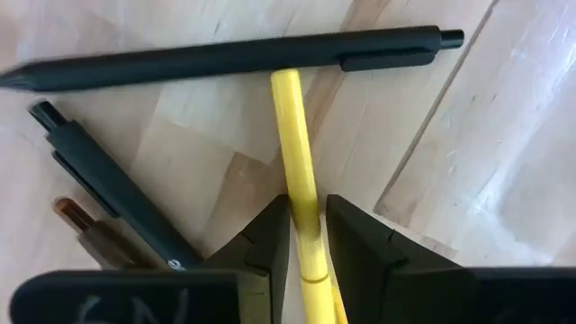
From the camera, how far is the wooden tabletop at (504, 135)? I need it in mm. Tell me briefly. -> It's 109 mm away.
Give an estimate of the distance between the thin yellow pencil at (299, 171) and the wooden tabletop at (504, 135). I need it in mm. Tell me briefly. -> 80 mm
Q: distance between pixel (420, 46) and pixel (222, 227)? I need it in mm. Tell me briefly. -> About 89 mm apart.
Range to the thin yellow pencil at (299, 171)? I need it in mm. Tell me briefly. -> Around 96 mm.
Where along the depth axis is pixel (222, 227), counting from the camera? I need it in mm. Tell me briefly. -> 105 mm or so.
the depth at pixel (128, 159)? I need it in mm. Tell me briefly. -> The depth is 96 mm.
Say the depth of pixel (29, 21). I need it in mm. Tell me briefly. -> 84 mm or so.
